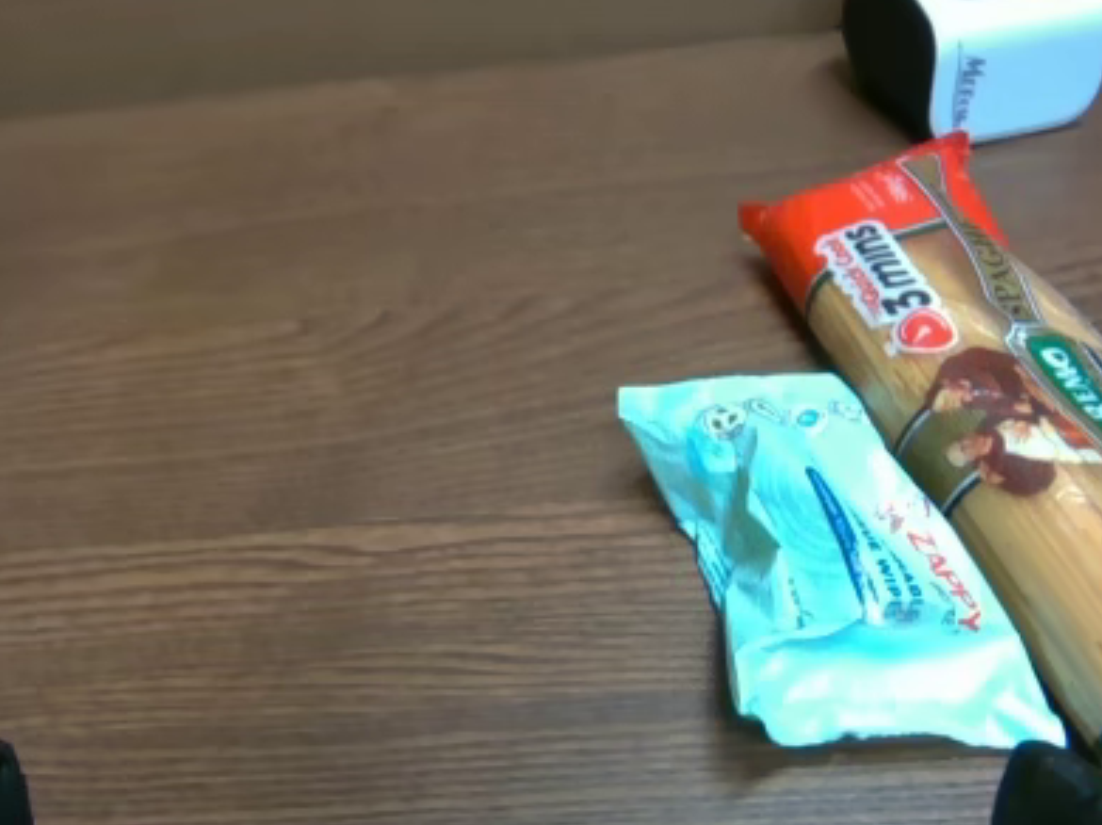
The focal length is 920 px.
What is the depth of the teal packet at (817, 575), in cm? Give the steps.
Actual size ≈ 6.7 cm
Opposite edges: (723, 613), (949, 524)
Size in the image = √((949 - 723)² + (613 - 524)²) = 243 px
Depth = focal length · actual size / size in the image = 920 · 6.7 / 243 = 25.4 cm
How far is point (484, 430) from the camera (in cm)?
33.8
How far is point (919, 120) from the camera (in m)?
0.442
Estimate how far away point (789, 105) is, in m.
0.497
